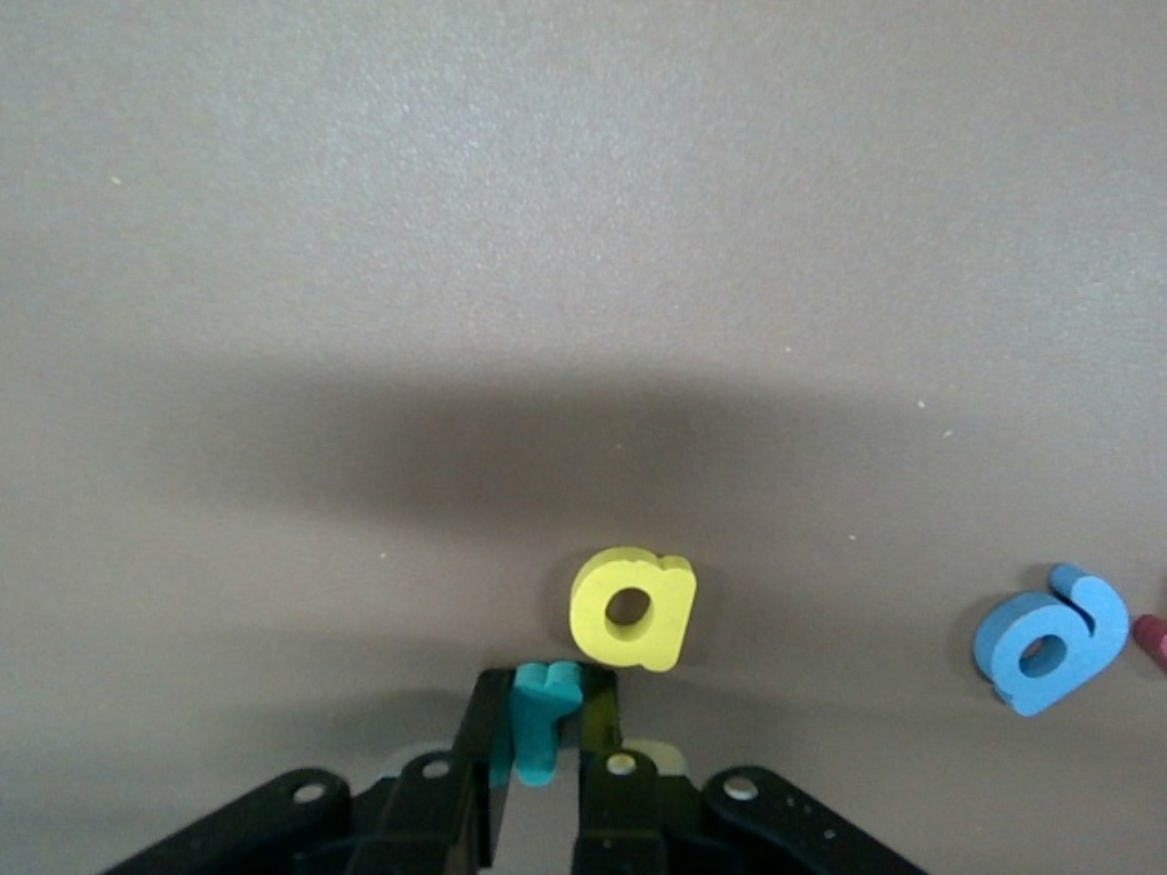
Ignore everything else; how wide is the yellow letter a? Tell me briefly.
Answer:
I'd estimate 2.5 cm.
